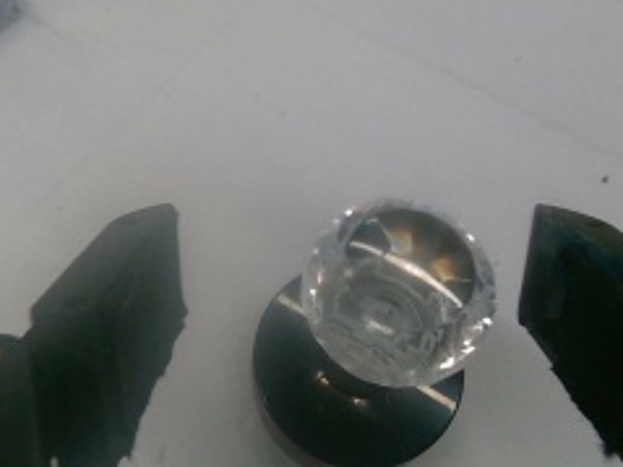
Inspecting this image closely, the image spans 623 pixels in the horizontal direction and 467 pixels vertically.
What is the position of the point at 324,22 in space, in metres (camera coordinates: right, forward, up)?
(0.005, 0.230, 0.086)

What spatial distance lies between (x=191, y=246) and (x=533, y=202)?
0.117 metres

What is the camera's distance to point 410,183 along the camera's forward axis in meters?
0.196

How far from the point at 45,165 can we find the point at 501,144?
0.159 m

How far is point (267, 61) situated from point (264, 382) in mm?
129

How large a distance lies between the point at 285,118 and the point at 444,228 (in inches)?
4.47

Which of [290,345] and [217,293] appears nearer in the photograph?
[290,345]

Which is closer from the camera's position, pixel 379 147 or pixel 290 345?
pixel 290 345

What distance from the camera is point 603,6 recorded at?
0.825 ft

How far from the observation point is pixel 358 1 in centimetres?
23.7

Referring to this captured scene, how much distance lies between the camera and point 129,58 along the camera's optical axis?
0.210m

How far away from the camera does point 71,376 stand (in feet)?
0.228

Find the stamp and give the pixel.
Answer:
(381,340)

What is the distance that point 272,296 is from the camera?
0.172m

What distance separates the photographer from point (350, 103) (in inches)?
8.29

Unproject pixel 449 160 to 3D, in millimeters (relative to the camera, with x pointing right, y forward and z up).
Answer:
(49, 202, 26)

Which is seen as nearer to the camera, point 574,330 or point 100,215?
point 574,330

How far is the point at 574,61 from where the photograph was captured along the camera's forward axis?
0.764ft
